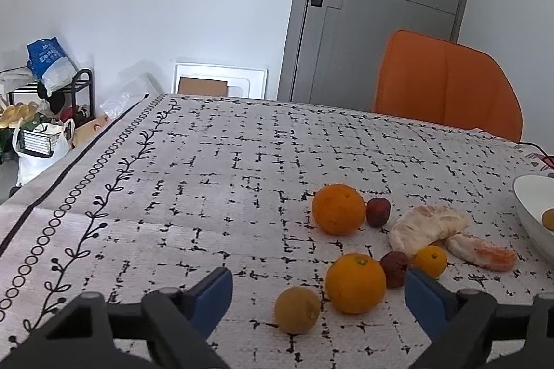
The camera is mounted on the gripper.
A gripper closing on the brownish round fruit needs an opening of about 2.6 centimetres.
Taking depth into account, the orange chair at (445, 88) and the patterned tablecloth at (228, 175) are 74.8 centimetres apart.
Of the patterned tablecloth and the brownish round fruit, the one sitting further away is the patterned tablecloth.
